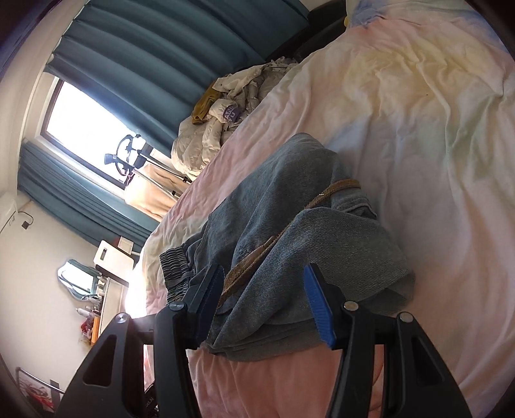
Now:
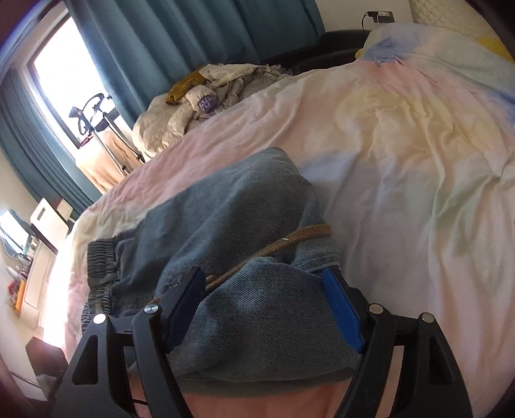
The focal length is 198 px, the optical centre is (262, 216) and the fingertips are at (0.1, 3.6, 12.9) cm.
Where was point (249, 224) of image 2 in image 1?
[292, 194]
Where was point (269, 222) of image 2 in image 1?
[308, 189]
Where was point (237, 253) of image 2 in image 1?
[288, 217]
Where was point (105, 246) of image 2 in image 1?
[176, 253]
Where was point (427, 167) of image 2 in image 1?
[433, 107]
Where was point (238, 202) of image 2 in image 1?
[279, 179]
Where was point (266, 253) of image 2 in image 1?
[308, 207]
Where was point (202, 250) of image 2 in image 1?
[261, 221]
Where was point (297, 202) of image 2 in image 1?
[326, 169]
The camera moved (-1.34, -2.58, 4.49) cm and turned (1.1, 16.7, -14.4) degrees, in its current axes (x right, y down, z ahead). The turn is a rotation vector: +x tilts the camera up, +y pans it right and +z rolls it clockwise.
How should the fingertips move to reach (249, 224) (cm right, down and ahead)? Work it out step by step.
Match in image 1: (292, 194)
Lens distortion: small
With the camera's turn undone = (292, 194) rotated by (-1.1, -16.7, 14.4) degrees = (239, 199)
Disparity in y = 199 - 224 = -25 px
Pixels from centre = 199 - 216 = -17 px
Depth = (focal length × move down - pixels from centre × move ahead) / disparity = (198 × (-2.58) - (-17) × 4.49) / (-25) = (-510.84 - (-76.33)) / (-25) = -434.51 / (-25) = 17.4 cm
Right of the camera = (x - centre x) × depth / focal length = (249 - 262) × 17.4 / 198 = -1.1 cm
Down from the camera = (y - centre y) × depth / focal length = (224 - 216) × 17.4 / 198 = 0.7 cm
From the fingertips = (right, down, depth) - fingertips = (-1.1, 0.7, 17.4) - (0.1, 3.6, 12.9) = (-1.2, -2.9, 4.5) cm
If I closed now, would that point be between the fingertips? no
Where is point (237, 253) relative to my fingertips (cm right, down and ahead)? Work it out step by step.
Match in image 1: (288, 217)
Lens distortion: small
With the camera's turn undone = (288, 217) rotated by (-1.1, -16.7, 14.4) degrees = (229, 220)
Disparity in y = 220 - 253 = -33 px
Pixels from centre = 220 - 216 = 4 px
Depth = (focal length × move down - pixels from centre × move ahead) / disparity = (198 × (-2.58) - 4 × 4.49) / (-33) = (-510.84 - 17.96) / (-33) = -528.8 / (-33) = 16.0 cm
Right of the camera = (x - centre x) × depth / focal length = (237 - 262) × 16.0 / 198 = -2.0 cm
Down from the camera = (y - centre y) × depth / focal length = (253 - 216) × 16.0 / 198 = 3.0 cm
From the fingertips = (right, down, depth) - fingertips = (-2.0, 3.0, 16.0) - (0.1, 3.6, 12.9) = (-2.1, -0.6, 3.1) cm
If I closed now, would that point be between the fingertips? no
